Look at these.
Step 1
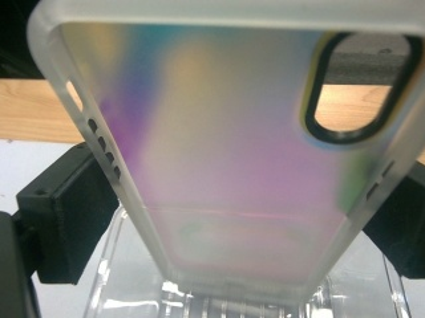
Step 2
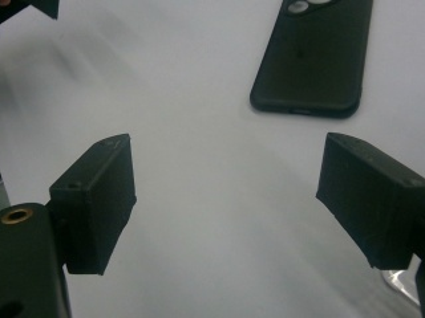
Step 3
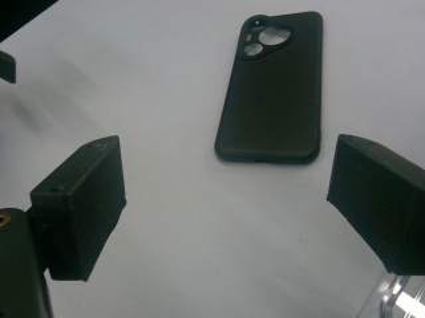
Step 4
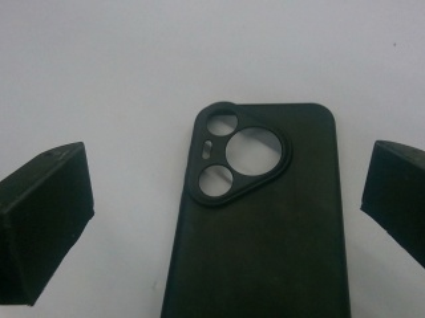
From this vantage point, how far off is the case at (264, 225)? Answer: about 13.3 cm
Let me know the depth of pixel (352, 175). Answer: about 14.8 cm
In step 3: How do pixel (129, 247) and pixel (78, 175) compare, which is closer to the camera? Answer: pixel (78, 175)
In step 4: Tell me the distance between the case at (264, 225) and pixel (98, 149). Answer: about 11.6 cm
